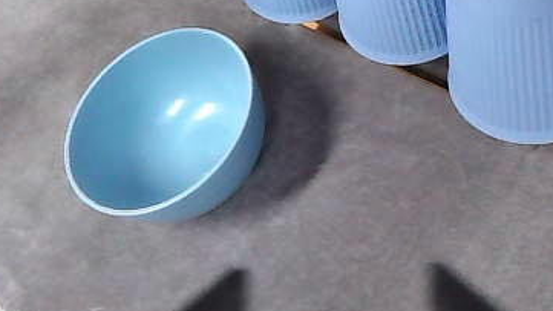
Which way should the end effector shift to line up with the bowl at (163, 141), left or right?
left

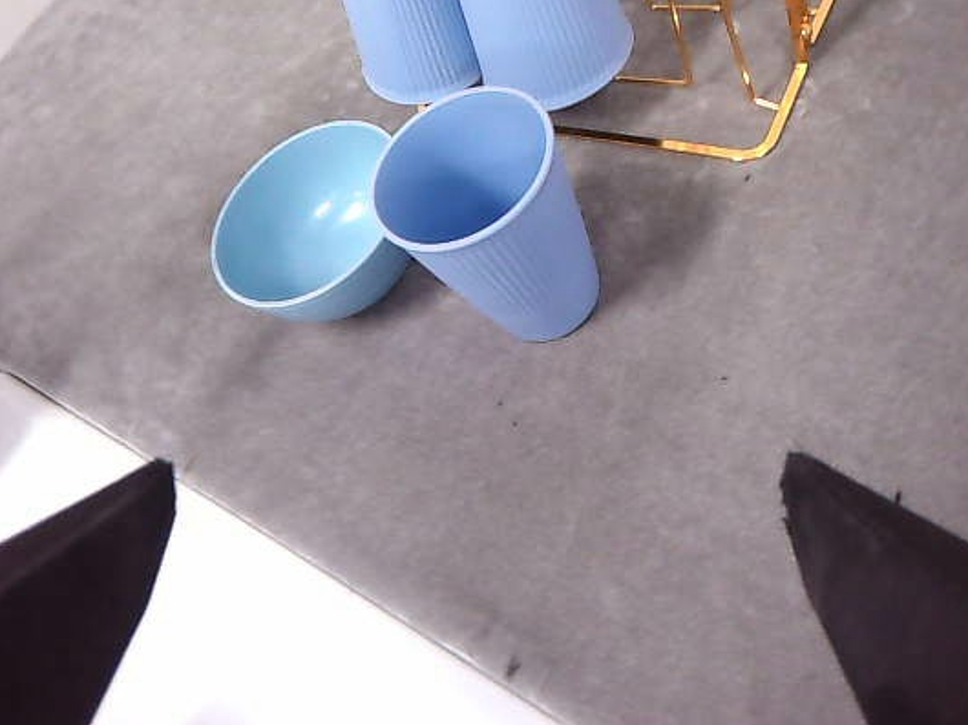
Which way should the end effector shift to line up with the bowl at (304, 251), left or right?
left

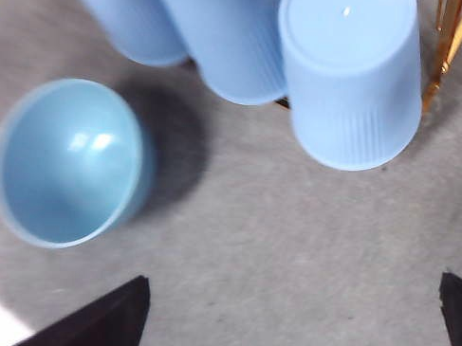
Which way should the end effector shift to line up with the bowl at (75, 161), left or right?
left

